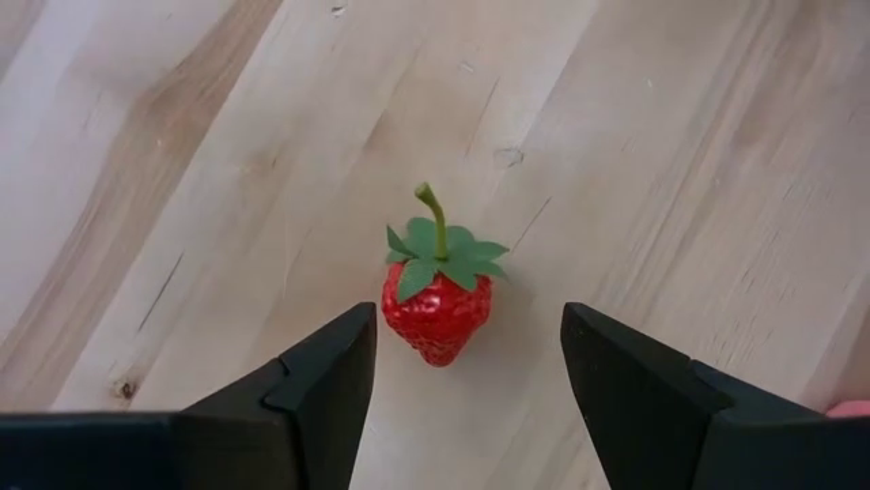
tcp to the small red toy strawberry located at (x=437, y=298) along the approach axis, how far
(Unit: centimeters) Around 0.8 centimeters to go.
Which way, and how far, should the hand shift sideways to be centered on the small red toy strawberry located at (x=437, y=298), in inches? Around 0.4 inches left.
